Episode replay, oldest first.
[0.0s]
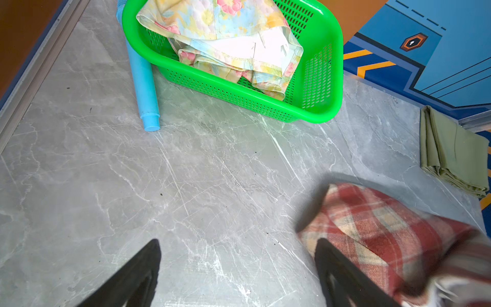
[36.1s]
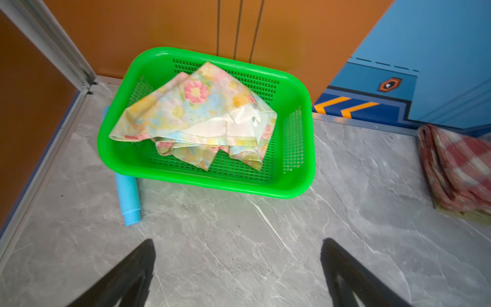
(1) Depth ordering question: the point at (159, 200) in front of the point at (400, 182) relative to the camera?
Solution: yes
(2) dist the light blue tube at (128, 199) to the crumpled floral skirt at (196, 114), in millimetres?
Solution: 195 mm
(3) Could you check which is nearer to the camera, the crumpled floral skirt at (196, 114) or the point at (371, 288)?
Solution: the point at (371, 288)
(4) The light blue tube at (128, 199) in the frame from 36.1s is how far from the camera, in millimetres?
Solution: 311 mm
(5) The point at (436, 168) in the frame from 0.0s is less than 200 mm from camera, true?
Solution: no
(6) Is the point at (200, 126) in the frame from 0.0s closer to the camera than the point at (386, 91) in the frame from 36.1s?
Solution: yes
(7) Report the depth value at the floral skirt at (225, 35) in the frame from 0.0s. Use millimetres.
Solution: 330 mm
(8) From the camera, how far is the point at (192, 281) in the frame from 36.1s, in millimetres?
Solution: 304 mm
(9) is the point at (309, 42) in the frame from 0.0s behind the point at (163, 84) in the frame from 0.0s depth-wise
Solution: yes
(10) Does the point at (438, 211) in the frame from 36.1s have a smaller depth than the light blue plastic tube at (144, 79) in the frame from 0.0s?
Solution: no
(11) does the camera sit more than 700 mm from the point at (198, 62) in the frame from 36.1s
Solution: no
